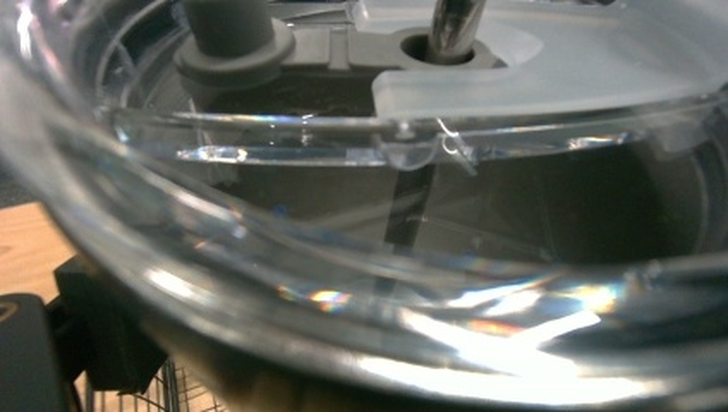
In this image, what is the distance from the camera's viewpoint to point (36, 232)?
259mm

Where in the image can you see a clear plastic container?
[361,258]
